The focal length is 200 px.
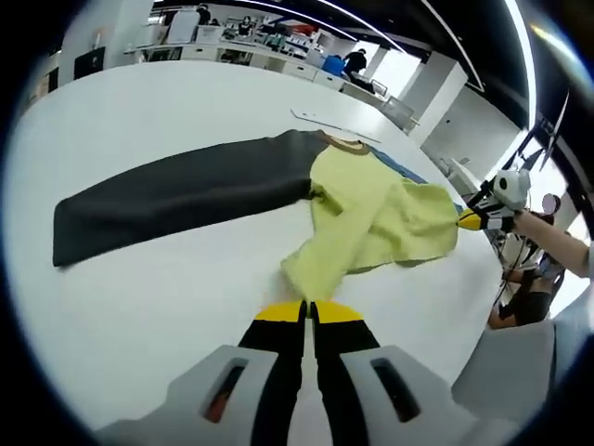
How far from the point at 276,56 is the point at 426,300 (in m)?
2.542

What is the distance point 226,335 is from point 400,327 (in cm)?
16.8

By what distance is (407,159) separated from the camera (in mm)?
559

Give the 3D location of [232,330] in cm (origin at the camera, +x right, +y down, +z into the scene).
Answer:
(-5.3, 8.1, 11.6)

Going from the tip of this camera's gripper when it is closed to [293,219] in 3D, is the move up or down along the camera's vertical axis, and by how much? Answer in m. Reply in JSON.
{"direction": "up", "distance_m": 0.048}

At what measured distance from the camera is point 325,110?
531 mm

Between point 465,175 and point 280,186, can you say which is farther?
point 465,175

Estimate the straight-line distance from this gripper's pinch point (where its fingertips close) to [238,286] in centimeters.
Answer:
5.3

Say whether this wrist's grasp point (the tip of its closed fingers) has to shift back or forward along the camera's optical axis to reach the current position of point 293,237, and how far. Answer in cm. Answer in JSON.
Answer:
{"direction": "forward", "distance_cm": 6.7}

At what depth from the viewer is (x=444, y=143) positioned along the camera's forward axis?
374.7cm

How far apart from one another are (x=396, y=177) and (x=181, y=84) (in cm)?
59.3

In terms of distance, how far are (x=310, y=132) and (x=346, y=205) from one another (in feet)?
0.652

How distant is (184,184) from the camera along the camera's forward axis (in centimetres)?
17.3

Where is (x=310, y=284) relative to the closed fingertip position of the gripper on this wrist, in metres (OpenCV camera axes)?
(0.006, -0.003, 0.008)

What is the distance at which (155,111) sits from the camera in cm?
23.6

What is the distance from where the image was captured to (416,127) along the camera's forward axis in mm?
3460

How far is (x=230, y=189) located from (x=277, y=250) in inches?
3.18

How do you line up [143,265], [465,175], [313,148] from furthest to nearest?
1. [465,175]
2. [313,148]
3. [143,265]

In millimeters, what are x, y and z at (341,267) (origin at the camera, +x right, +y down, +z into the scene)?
(29, 42, 159)

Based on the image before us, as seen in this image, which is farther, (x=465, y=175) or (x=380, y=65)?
(x=380, y=65)

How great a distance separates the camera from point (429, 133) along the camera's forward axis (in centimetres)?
365.0

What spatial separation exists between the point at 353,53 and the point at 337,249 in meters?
5.046

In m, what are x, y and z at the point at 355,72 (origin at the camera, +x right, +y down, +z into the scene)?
(1.119, -3.330, 3.485)

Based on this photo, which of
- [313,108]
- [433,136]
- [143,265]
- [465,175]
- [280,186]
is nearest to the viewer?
[143,265]

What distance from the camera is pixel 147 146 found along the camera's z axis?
184mm

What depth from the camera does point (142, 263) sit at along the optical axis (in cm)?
11.2
